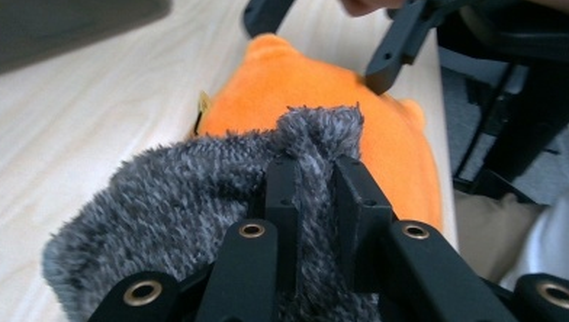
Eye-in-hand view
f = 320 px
**Give me the range from the camera to point (324, 205).**
9.2 cm.

**From where this photo was taken, how far away is point (61, 285)?**
9.0 cm.

**Who is nearer to the camera, the orange plush at (320, 76) or point (273, 244)?**
Point (273, 244).

**Does point (488, 74) lie farther from the camera than point (250, 271)? (yes/no)**
Yes.

**Please estimate how far point (273, 244) lies from the orange plush at (320, 76).**
10.1 cm.

**Next, the distance between point (61, 285) and point (250, 271).**
6.8 cm.

**Range to point (527, 132)?**
42.0 cm.

**Estimate depth: point (292, 283).**
7.8 cm.

